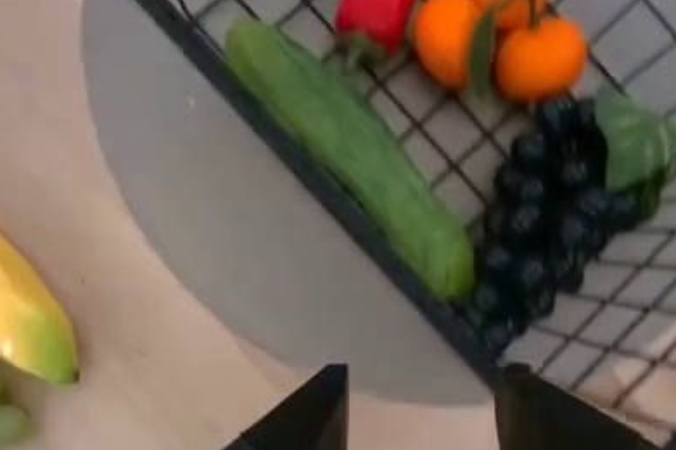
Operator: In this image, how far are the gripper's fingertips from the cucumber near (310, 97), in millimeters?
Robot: 178 millimeters
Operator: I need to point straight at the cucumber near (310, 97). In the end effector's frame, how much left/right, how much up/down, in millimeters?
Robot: 41 millimeters to the left; 49 millimeters up
